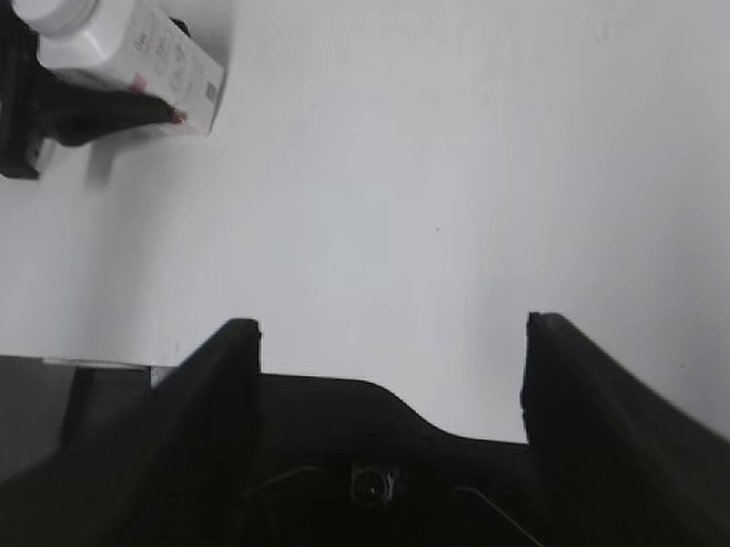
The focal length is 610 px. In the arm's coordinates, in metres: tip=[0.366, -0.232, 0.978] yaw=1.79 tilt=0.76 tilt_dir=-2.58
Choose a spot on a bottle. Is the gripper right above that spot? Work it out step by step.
Bottle: at (105, 37)
Where the gripper would land: (508, 391)
Error right in the image ≈ -0.194 m
Error up in the image ≈ 0.184 m
Image right, in the arm's axes = (cos(yaw), sin(yaw)) = (cos(1.79), sin(1.79)) = (-0.217, 0.976)
Image up, in the arm's axes = (-sin(yaw), cos(yaw)) = (-0.976, -0.217)
Move = error right × image right + error up × image up = -0.194 × (-0.217, 0.976) + 0.184 × (-0.976, -0.217) = (-0.137, -0.229) m
Goal = tip + move = (0.366, -0.232) + (-0.137, -0.229) = (0.229, -0.461) m
Length of the move = √((-0.137)² + (-0.229)²) = 0.267 m
Lined up (within 0.02 m)? 0.267 ≥ 0.02, so no
